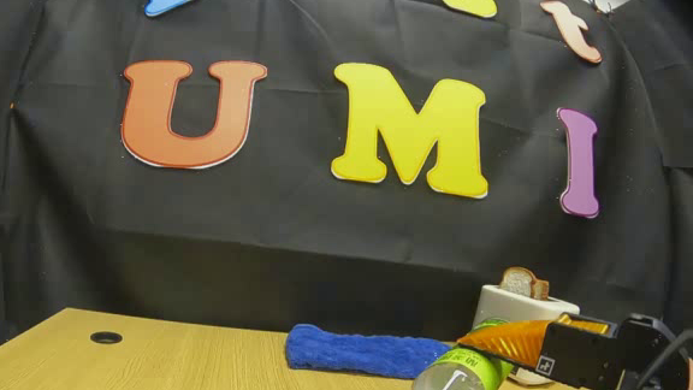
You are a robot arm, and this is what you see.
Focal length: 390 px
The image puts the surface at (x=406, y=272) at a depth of seventy-four centimetres.
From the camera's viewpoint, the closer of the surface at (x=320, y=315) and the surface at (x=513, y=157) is the surface at (x=320, y=315).
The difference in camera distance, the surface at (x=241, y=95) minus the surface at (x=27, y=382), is fifty centimetres.
